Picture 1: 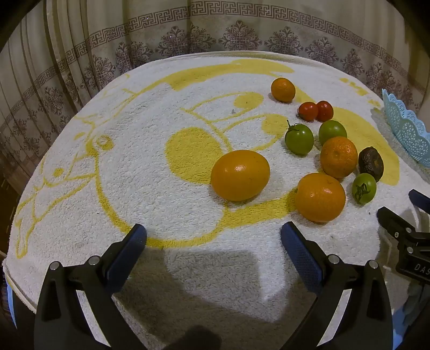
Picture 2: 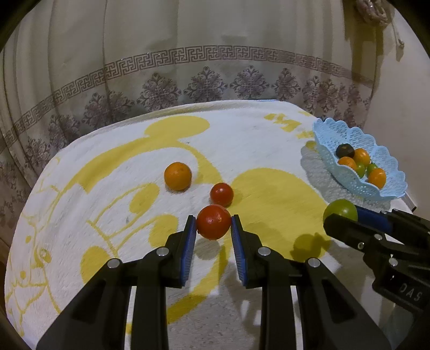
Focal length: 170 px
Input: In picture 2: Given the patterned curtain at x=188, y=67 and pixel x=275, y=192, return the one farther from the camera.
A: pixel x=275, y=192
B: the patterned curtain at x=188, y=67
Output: B
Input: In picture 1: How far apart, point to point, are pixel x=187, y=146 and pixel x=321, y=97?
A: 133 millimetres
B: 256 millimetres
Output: B
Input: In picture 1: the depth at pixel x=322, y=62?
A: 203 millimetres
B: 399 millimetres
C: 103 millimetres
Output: B
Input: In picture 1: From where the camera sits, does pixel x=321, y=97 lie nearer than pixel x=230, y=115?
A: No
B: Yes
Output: A
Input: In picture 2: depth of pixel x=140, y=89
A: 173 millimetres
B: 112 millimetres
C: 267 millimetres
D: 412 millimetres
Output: D
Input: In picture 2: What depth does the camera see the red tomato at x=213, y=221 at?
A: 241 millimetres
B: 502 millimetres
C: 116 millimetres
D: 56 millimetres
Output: C
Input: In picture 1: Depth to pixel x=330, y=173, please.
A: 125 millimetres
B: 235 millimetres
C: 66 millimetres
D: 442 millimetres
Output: A
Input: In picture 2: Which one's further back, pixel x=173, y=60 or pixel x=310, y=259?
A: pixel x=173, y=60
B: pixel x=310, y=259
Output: A
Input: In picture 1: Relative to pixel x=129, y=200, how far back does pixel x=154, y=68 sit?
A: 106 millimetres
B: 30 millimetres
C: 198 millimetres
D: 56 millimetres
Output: C
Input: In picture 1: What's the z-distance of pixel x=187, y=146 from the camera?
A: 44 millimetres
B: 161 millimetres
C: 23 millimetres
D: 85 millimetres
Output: B
